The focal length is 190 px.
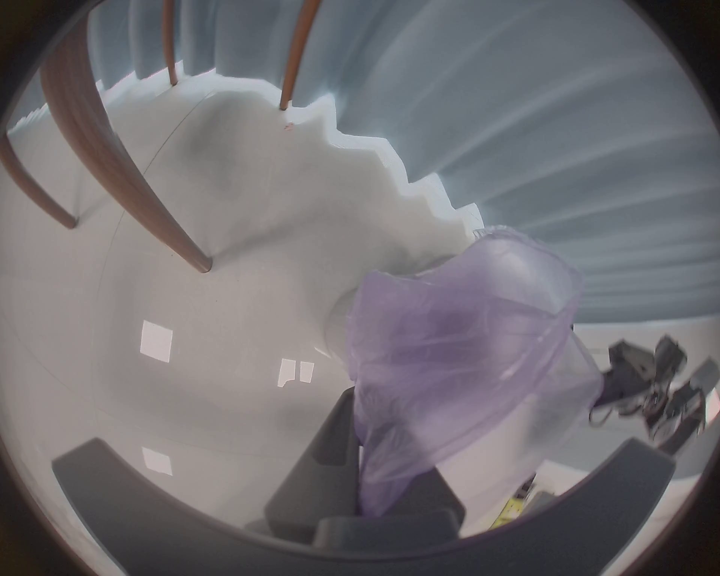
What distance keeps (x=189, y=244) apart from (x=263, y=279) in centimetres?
15.0

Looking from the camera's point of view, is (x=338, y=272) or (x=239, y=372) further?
(x=338, y=272)

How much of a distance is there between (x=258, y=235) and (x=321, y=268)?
0.454 ft

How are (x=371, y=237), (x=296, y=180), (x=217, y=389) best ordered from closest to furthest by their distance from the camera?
(x=217, y=389), (x=296, y=180), (x=371, y=237)

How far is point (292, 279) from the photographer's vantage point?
1.172 ft

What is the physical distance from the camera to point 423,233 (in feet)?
1.70

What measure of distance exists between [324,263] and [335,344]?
166 millimetres

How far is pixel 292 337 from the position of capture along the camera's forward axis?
1.147 ft

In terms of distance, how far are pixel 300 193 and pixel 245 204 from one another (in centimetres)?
11.5

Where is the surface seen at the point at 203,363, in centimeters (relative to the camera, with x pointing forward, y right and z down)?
(27.1, -27.9, 13.3)

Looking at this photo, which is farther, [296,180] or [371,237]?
[371,237]

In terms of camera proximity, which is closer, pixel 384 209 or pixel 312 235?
pixel 312 235

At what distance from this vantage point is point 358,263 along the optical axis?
1.382 ft

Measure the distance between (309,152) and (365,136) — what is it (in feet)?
0.53

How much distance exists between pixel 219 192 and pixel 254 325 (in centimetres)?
26.4

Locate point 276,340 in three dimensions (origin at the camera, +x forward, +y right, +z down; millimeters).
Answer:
(336, -155, 96)

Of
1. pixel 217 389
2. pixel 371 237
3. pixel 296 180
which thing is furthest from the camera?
pixel 371 237

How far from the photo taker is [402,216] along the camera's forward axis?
488mm

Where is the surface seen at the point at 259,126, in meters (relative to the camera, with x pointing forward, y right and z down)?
(0.331, -0.233, -0.373)

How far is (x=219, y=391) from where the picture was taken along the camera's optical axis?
278 mm

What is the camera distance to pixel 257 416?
304 millimetres

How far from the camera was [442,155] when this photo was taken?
360 millimetres

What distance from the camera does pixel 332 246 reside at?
0.40 m
